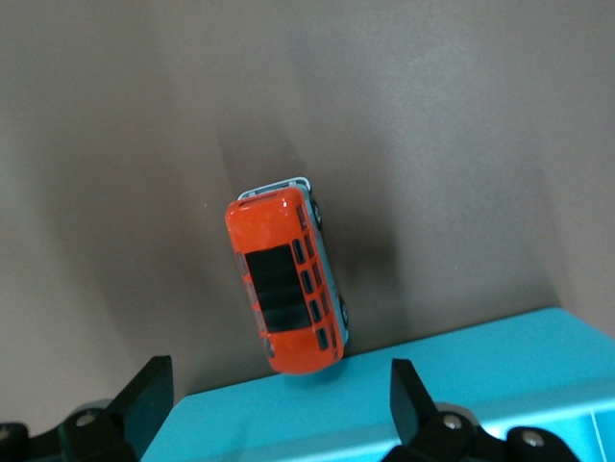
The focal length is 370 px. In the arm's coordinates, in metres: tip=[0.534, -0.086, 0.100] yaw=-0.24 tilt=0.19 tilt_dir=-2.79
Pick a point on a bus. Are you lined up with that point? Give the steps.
Bus: pixel (286, 282)
Where the gripper would land: (303, 319)
Error right in the image ≈ -0.009 m
Error up in the image ≈ 0.021 m
Image right, in the arm's axes = (cos(yaw), sin(yaw)) = (cos(-0.24), sin(-0.24)) = (0.971, -0.238)
Image up, in the arm's axes = (-sin(yaw), cos(yaw)) = (0.238, 0.971)
Move = error right * image right + error up * image up = -0.009 * (0.971, -0.238) + 0.021 * (0.238, 0.971) = (-0.004, 0.023) m
Target = tip + move = (0.534, -0.086) + (-0.004, 0.023) = (0.530, -0.063) m
Length of the move = sqrt((-0.004)^2 + 0.023^2) = 0.023 m
Lined up (within 0.02 m)? 0.023 >= 0.02, so no
